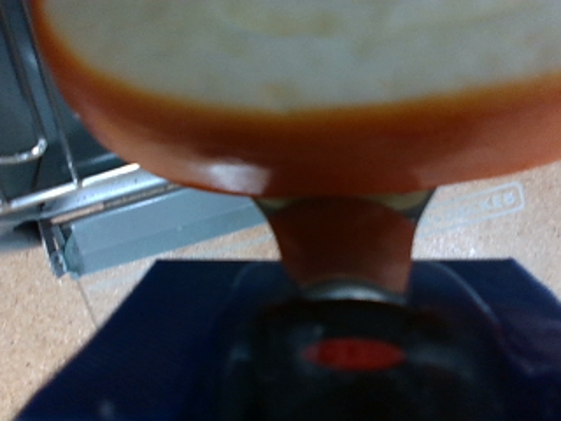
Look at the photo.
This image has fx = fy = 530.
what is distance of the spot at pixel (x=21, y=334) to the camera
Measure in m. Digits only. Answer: 0.280
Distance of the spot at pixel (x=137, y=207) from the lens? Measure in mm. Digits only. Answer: 198
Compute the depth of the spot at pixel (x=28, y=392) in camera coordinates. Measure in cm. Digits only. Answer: 28.1
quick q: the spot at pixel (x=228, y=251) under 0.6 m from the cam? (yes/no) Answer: yes
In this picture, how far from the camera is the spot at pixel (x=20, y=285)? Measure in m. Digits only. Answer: 0.278
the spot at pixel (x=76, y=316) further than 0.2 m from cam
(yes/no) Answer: yes
